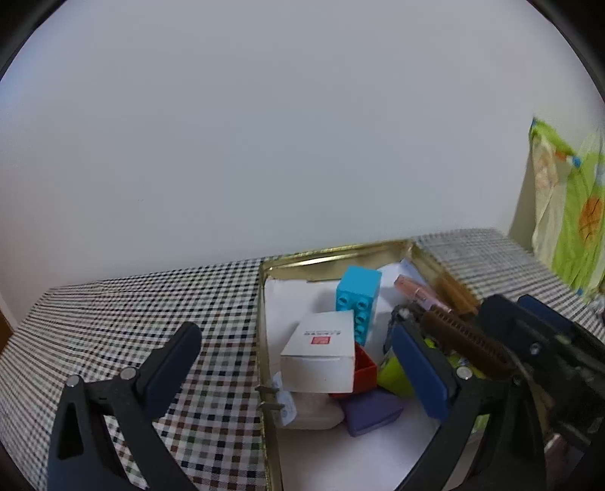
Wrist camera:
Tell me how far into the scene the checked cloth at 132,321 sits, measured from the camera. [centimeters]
roughly 24.8 centimeters

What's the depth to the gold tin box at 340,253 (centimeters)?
roughly 28.8 centimeters

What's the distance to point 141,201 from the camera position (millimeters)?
roughly 340 millimeters

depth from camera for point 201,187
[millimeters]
roughly 345 millimeters

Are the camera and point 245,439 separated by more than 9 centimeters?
yep

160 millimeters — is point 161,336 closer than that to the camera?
nope

